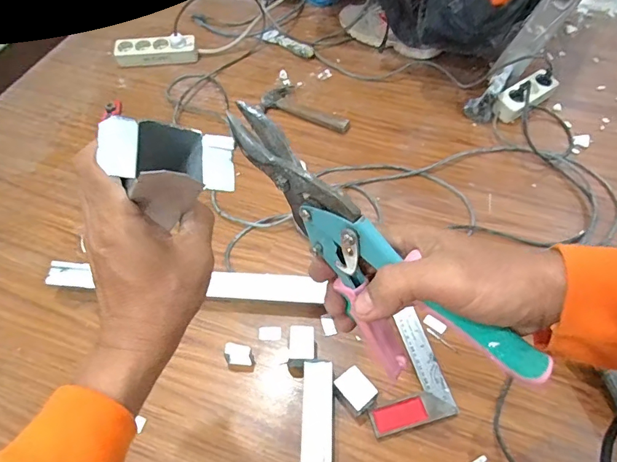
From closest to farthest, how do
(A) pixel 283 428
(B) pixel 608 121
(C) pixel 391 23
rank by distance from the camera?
(A) pixel 283 428
(B) pixel 608 121
(C) pixel 391 23

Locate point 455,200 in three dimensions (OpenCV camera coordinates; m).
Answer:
(0.273, -0.056, 0.832)

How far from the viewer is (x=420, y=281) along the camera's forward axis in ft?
0.798

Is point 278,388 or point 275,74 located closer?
point 278,388

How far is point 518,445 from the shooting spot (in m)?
0.606

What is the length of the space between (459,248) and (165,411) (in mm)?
546

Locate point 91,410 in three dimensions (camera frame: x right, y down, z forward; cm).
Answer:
(-11.9, 9.8, 24.5)

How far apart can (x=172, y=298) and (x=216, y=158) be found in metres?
0.091

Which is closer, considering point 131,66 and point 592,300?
point 592,300

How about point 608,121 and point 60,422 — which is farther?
point 608,121

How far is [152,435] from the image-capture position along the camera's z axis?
62.7cm

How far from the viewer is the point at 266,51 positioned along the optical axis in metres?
1.101

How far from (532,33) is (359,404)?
76.0 centimetres

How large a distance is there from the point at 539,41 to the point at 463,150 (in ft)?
0.834

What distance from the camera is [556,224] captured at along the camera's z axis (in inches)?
31.63

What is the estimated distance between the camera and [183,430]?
62.9cm

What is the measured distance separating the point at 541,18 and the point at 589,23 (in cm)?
37.6

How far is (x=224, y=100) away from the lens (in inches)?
40.14

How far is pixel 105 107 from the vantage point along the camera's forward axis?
3.250 ft

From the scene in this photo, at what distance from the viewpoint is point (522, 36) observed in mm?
882

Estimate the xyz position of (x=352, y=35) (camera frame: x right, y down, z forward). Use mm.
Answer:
(110, -489, 1120)

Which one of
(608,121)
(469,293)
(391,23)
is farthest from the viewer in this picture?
(391,23)

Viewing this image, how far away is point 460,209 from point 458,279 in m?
0.628
